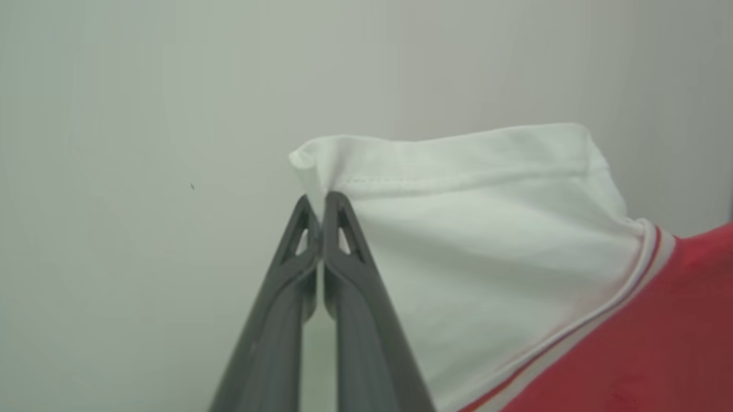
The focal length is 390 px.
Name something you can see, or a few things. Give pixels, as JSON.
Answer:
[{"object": "garment", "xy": [490, 233]}]

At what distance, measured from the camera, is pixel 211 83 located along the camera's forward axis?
0.466 m

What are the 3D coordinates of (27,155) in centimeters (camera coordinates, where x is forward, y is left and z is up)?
(40.8, 40.0, 5.6)

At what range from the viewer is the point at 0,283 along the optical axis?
424 millimetres

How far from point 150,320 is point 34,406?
179 mm

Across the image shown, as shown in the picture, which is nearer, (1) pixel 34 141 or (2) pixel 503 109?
(1) pixel 34 141

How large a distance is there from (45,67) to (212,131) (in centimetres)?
20.1

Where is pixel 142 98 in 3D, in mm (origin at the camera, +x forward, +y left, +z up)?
(439, 273, 130)

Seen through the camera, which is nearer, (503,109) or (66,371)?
(66,371)

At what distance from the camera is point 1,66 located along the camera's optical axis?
0.361m

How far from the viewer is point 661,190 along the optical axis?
99.1 centimetres

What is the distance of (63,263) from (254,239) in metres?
0.244

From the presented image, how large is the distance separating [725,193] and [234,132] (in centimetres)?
127.7

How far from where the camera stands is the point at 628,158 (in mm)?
910

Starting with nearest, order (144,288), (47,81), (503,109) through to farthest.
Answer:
(47,81)
(144,288)
(503,109)

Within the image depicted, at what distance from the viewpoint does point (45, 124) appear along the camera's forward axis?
40.7 cm

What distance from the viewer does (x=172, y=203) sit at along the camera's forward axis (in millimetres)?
496

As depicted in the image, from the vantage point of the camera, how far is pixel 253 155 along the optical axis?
0.531 m
